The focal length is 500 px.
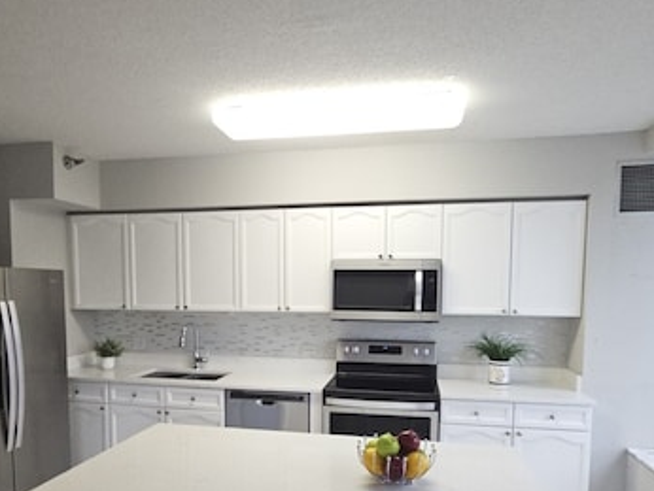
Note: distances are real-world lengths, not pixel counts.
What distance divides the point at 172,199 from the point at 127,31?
6.57ft

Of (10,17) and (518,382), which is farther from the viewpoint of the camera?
(518,382)

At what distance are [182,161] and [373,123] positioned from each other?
1.96 m

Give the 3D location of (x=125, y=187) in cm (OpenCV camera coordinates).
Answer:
(-157, -41, 402)

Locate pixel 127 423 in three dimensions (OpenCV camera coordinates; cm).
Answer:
(-148, 134, 355)

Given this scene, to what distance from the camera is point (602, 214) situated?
11.0 feet

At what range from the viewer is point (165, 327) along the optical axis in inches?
165

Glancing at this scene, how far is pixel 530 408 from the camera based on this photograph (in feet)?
10.1

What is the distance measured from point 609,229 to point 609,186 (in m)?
0.28

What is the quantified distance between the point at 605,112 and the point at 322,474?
254cm

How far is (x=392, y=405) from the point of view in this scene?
10.4 feet

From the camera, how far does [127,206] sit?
13.2 feet

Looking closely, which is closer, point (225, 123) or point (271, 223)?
point (225, 123)

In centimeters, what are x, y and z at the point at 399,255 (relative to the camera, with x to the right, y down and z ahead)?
(51, 10, 359)

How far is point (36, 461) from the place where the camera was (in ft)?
10.1

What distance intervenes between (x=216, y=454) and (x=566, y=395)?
7.79 ft

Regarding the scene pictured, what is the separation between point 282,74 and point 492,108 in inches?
47.6

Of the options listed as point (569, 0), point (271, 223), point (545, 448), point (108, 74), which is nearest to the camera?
point (569, 0)

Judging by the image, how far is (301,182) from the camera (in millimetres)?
3760

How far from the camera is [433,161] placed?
3606 millimetres

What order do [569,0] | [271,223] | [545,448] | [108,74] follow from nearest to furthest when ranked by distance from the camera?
[569,0], [108,74], [545,448], [271,223]

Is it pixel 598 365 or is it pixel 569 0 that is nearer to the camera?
pixel 569 0

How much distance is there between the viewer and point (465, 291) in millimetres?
3474
